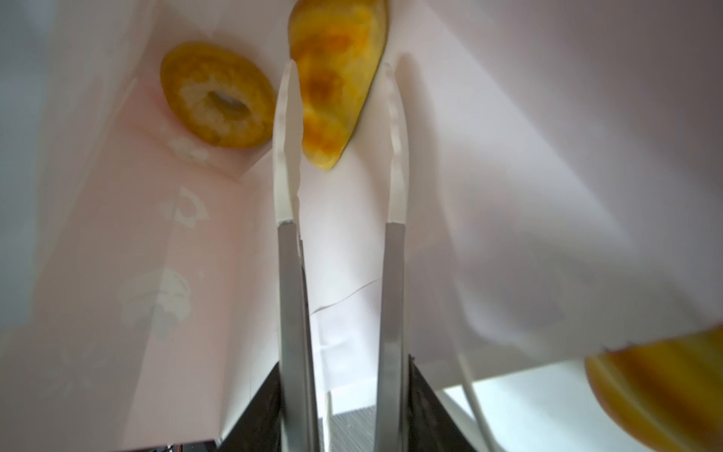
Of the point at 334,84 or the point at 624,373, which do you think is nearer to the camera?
the point at 624,373

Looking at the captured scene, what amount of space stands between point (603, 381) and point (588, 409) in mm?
27

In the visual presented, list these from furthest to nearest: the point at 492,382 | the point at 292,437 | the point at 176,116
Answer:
1. the point at 176,116
2. the point at 492,382
3. the point at 292,437

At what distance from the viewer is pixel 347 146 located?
0.164 meters

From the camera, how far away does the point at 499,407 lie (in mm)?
132

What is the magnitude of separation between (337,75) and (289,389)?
0.140 meters

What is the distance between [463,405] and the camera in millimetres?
142

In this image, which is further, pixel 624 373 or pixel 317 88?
pixel 317 88

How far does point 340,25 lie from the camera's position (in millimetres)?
132

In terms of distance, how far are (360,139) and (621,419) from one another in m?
0.163

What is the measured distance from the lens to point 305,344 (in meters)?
0.078

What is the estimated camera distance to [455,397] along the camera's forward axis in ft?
0.474

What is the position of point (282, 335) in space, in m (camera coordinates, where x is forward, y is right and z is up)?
(0.079, -0.020, -0.031)

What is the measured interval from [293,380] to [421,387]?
38 millimetres

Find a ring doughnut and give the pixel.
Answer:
(216,96)

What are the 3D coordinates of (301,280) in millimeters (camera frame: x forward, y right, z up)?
(86, -15, -16)

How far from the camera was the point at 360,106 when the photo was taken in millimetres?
151

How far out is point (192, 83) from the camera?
189 millimetres
